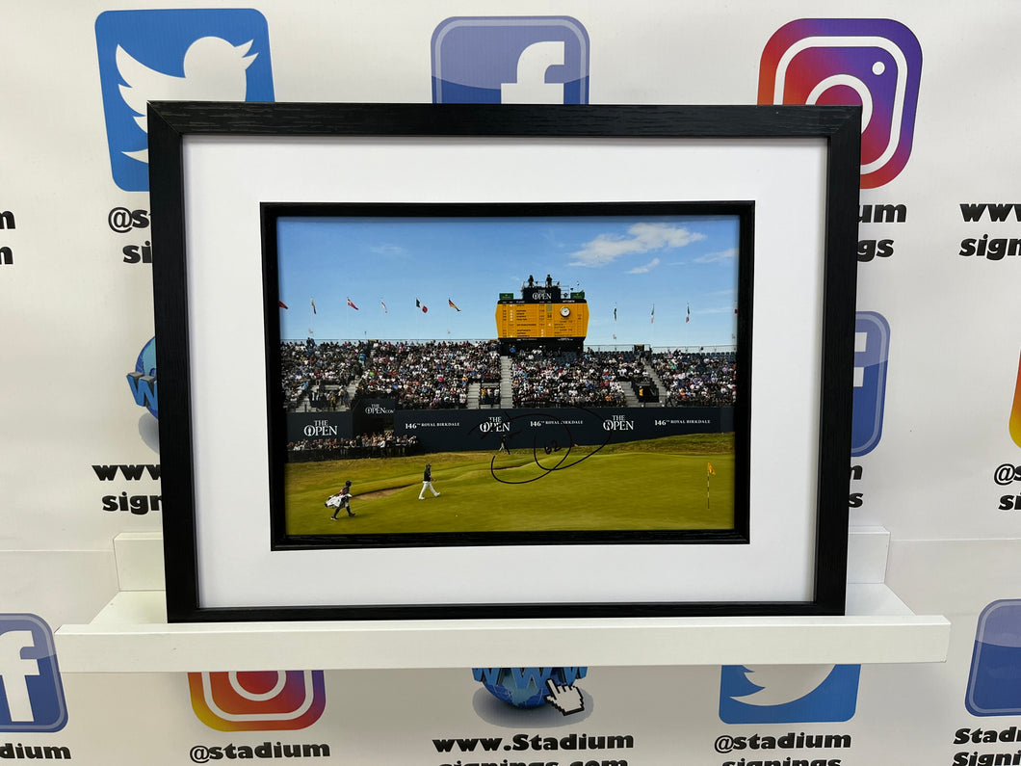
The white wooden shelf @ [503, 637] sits 442 millimetres from the camera.
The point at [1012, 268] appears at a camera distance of 513 millimetres.
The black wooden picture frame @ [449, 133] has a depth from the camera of 445 millimetres.
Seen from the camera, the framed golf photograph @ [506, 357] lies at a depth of 472 millimetres.
